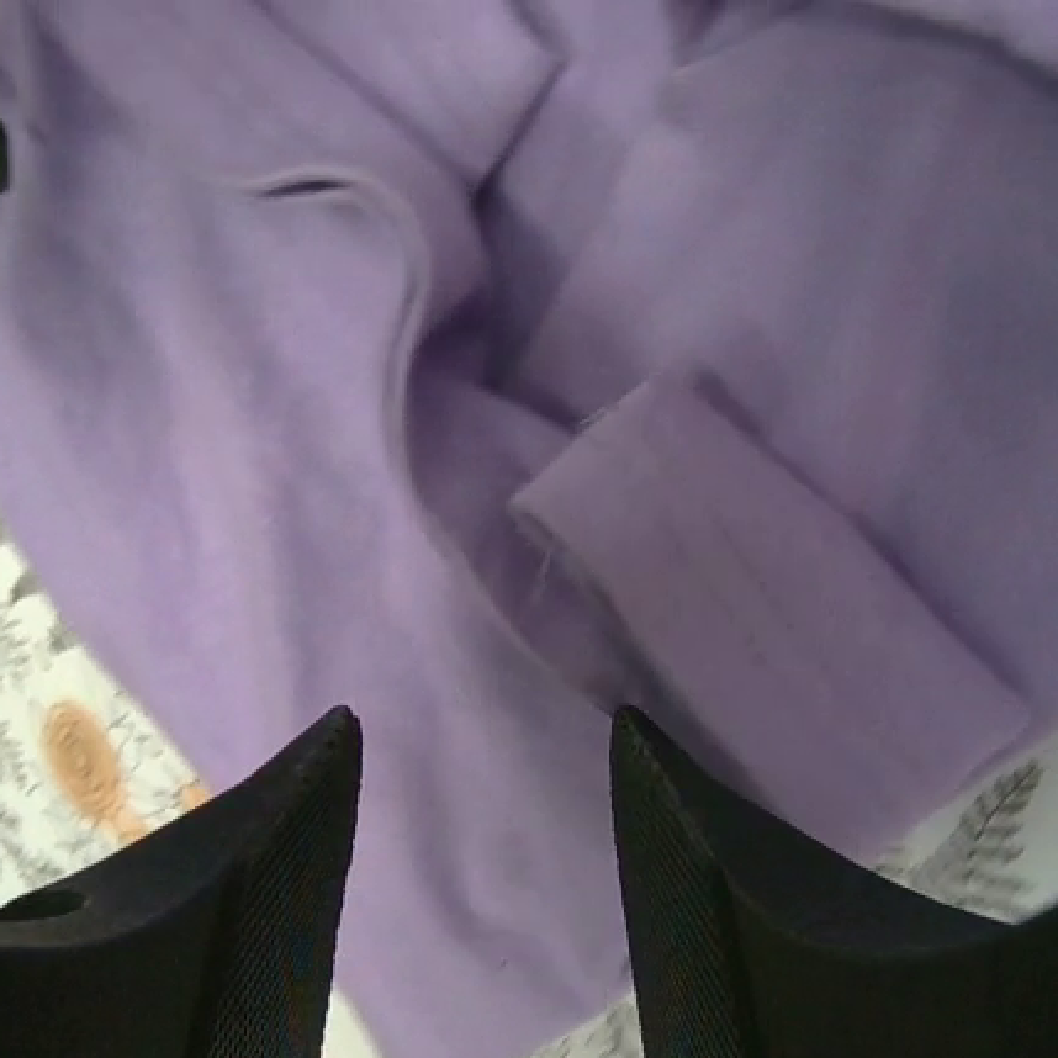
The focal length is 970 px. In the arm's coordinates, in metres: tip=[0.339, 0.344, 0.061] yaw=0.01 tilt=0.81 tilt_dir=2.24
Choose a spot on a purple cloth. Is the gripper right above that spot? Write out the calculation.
Purple cloth: at (854, 445)
Spot straight below the gripper: (550, 688)
Gap right in the image ~ 0.041 m
Gap up in the image ~ 0.042 m
Image right, in the arm's axes = (cos(yaw), sin(yaw)) = (cos(0.01), sin(0.01)) = (1.000, 0.010)
Image up, in the arm's axes = (-sin(yaw), cos(yaw)) = (-0.010, 1.000)
Move = gap right * image right + gap up * image up = 0.041 * (1.000, 0.010) + 0.042 * (-0.010, 1.000) = (0.041, 0.042) m
Target = tip + move = (0.339, 0.344) + (0.041, 0.042) = (0.380, 0.386) m
Length of the move = sqrt(0.041**2 + 0.042**2) = 0.059 m
Lined up (within 0.02 m)? 0.059 >= 0.02, so no
